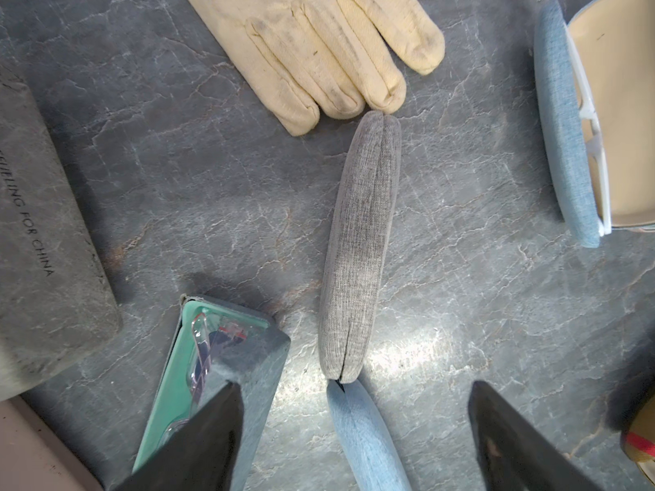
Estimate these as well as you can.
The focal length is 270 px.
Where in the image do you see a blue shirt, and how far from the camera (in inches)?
No blue shirt in this image
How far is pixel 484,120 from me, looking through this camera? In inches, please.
8.2in
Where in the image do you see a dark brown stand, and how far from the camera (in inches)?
Dark brown stand not found
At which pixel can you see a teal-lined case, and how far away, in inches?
175,382, 8.1in
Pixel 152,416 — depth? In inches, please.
8.0in
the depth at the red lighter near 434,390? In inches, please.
Not found
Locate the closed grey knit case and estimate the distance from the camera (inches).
360,242, 6.0in
